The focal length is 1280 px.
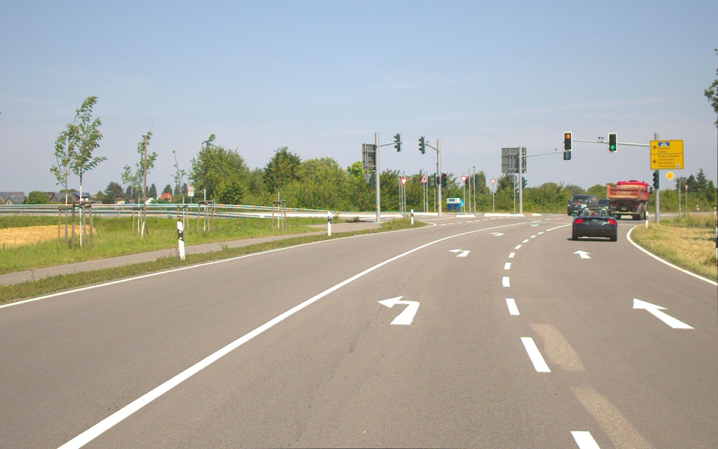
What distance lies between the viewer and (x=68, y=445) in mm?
7955

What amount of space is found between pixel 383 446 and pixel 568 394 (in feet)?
9.19

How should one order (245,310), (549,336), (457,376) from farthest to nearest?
(245,310) > (549,336) > (457,376)

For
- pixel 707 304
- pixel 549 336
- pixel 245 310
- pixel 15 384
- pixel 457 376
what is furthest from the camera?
pixel 707 304

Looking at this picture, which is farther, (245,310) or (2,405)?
(245,310)

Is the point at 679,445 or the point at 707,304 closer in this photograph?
the point at 679,445

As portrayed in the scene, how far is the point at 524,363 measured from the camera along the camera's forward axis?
1228 cm

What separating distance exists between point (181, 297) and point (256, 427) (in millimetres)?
11427

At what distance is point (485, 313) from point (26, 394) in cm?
885

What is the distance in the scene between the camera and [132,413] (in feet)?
29.7

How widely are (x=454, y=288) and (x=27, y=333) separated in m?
9.82

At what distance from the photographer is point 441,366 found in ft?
39.1

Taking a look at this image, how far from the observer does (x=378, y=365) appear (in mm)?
12024

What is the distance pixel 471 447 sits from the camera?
8.04 m

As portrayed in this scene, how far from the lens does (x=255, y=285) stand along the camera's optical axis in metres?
22.8

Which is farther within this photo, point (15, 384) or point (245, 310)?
point (245, 310)

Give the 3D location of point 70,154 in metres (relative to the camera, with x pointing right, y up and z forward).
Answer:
(-12.56, 2.86, 56.21)

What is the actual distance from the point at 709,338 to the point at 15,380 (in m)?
7.99

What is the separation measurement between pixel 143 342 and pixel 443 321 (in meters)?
4.49

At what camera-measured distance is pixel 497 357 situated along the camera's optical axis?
41.7 ft

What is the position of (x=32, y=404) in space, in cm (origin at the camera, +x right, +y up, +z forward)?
(-238, -134, 939)

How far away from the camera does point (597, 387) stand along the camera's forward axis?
10650mm

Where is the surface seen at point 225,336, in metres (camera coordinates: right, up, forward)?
(-1.46, -1.29, 14.26)
